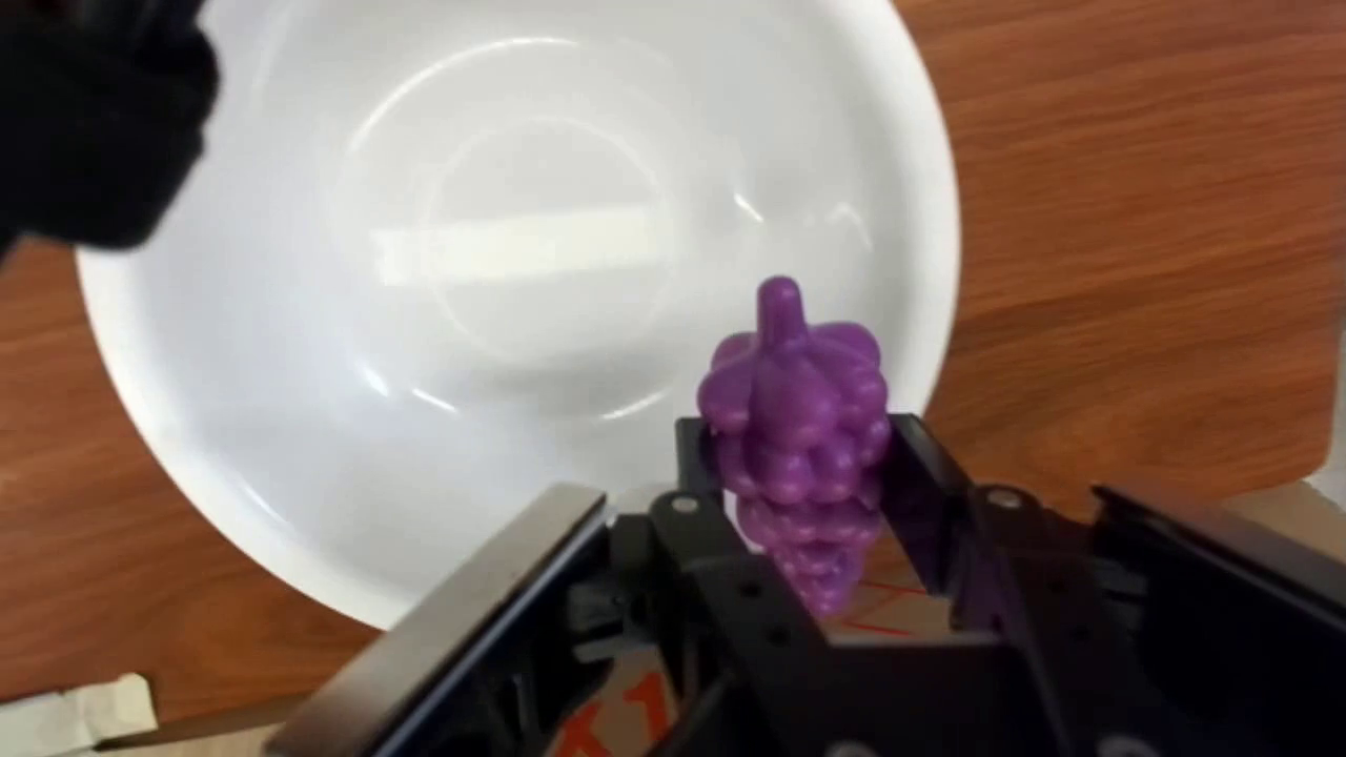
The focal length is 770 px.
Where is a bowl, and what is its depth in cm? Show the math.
Location: (934, 209)
Opposite edges: (88, 314), (954, 314)
Apparent span = 954 − 88 = 866 px
Actual span ≈ 20.7 cm
Distance from the camera = focal length × actual span ÷ apparent span = 770 × 20.7 ÷ 866 = 18.4 cm
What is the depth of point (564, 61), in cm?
22.7
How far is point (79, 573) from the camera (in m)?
0.274
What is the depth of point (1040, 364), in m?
0.281
